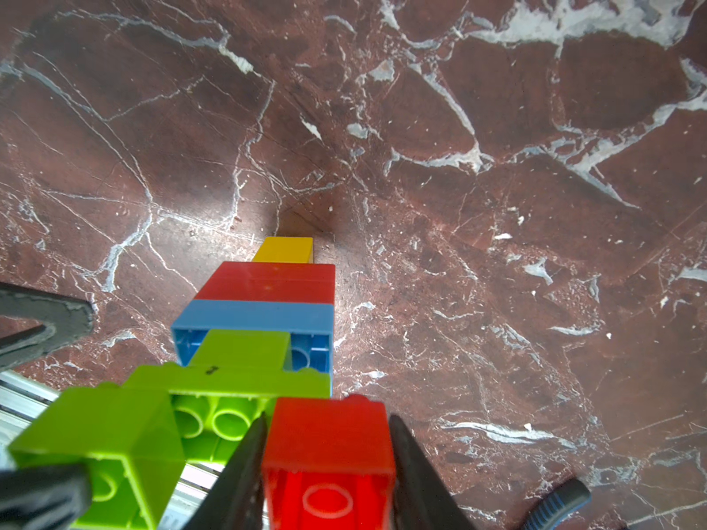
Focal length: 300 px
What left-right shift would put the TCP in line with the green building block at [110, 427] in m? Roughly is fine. 0.06 left
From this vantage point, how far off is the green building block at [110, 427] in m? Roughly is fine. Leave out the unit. 0.08
